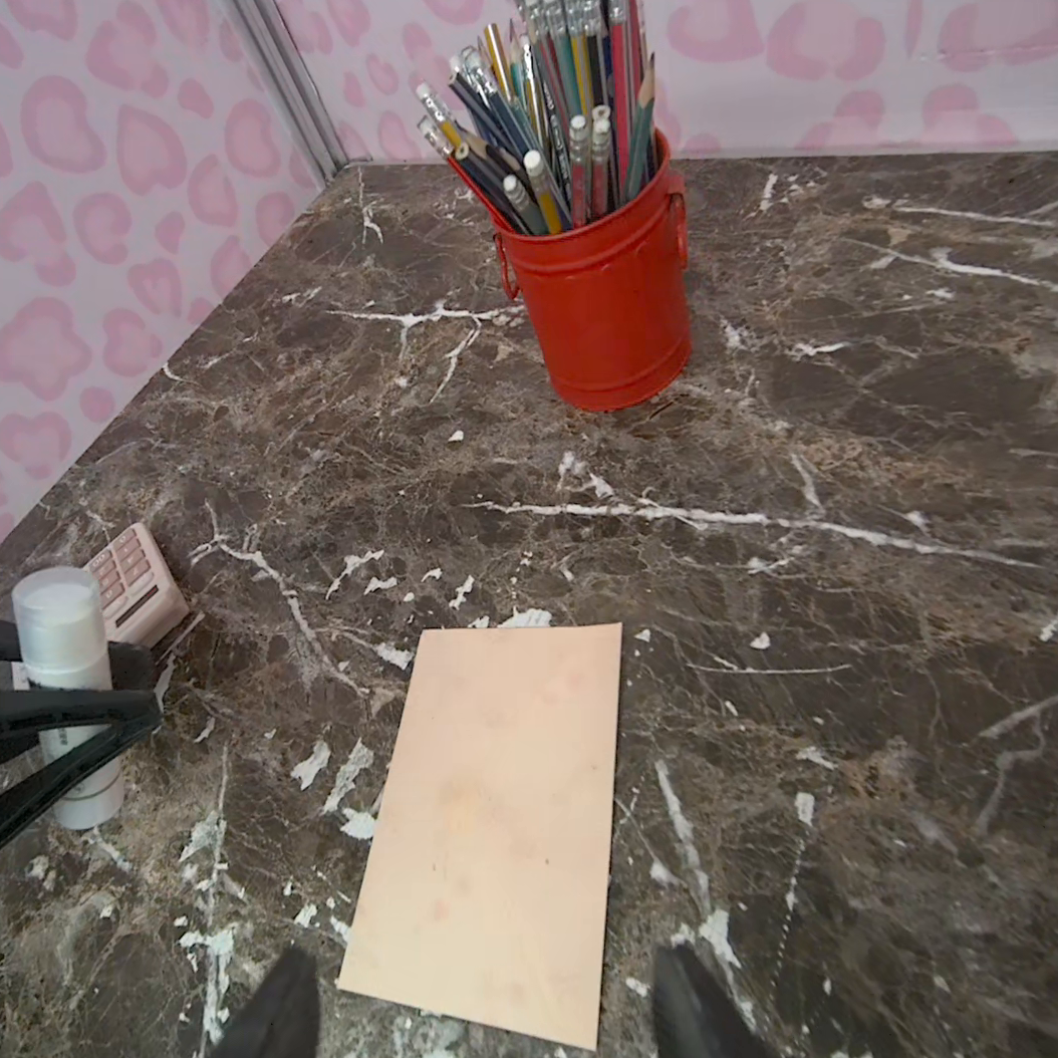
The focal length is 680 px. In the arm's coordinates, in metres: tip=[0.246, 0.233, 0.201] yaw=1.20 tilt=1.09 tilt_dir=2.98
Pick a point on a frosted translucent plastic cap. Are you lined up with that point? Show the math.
Frosted translucent plastic cap: pixel (53, 600)
Where the gripper would land if lowered straight down: (669, 980)
Offset right in the picture ≈ -0.168 m
Offset up in the picture ≈ 0.100 m
Picture right, in the arm's axes = (cos(yaw), sin(yaw)) = (cos(1.20), sin(1.20)) = (0.362, 0.932)
Picture up, in the arm's axes = (-sin(yaw), cos(yaw)) = (-0.932, 0.362)
Move = offset right × picture right + offset up × picture up = -0.168 × (0.362, 0.932) + 0.100 × (-0.932, 0.362) = (-0.154, -0.120) m
Goal = tip + move = (0.246, 0.233) + (-0.154, -0.120) = (0.092, 0.113) m
Length of the move = √((-0.154)² + (-0.120)²) = 0.195 m
Lined up (within 0.02 m)? 0.195 ≥ 0.02, so no
